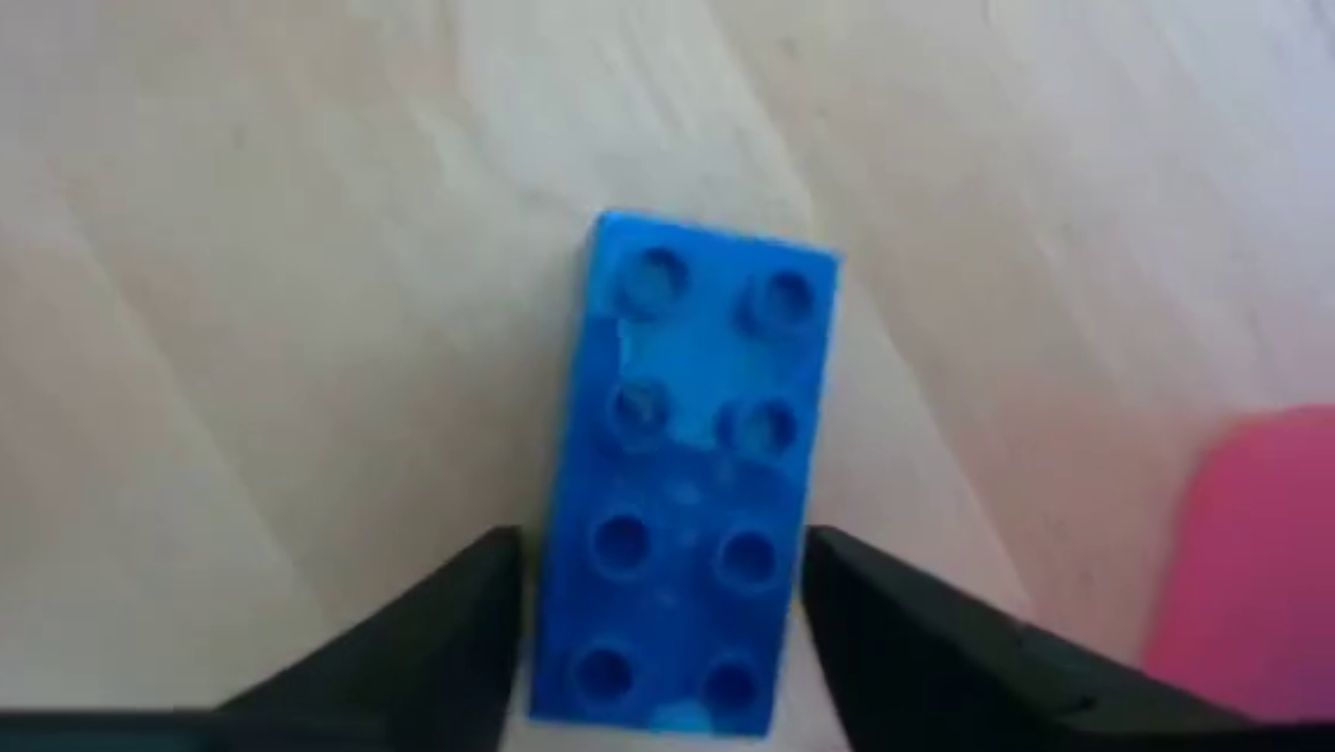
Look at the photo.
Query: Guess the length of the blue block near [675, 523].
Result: about 6.1 centimeters
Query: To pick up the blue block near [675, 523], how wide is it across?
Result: about 3.0 centimeters
